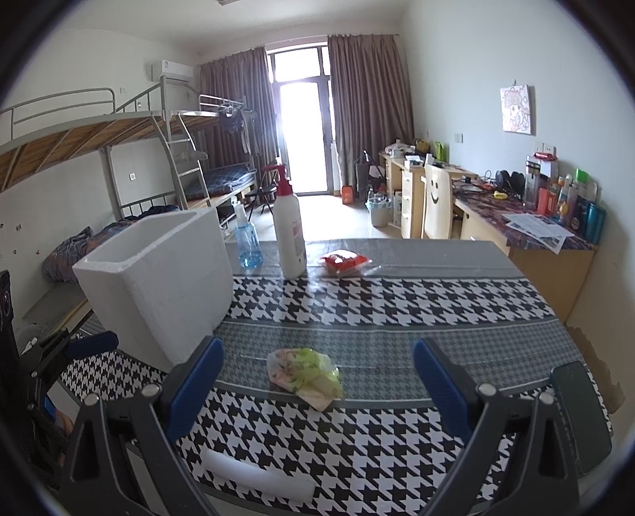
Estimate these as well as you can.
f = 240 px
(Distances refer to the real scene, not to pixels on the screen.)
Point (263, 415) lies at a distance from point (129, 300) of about 17.8 cm.
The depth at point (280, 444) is 18.4 cm.
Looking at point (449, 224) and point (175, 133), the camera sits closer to point (449, 224).
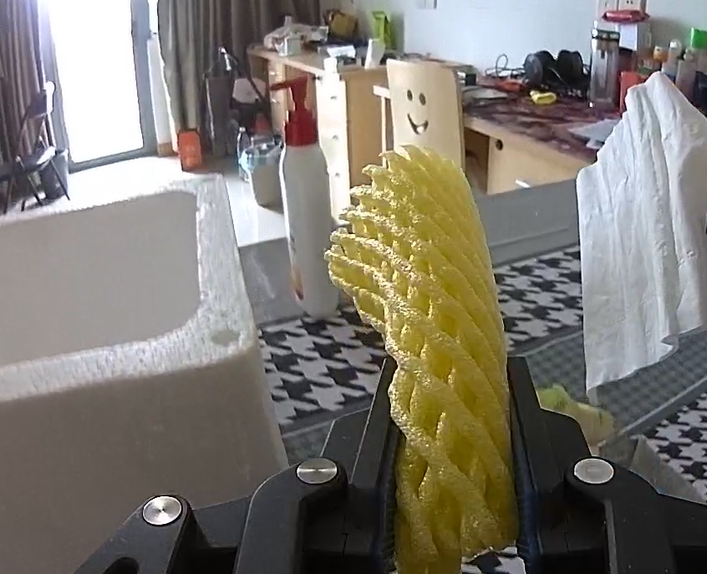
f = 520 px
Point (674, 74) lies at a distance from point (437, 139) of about 63.4 cm.
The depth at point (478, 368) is 9.9 cm.
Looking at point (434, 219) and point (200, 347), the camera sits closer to point (434, 219).
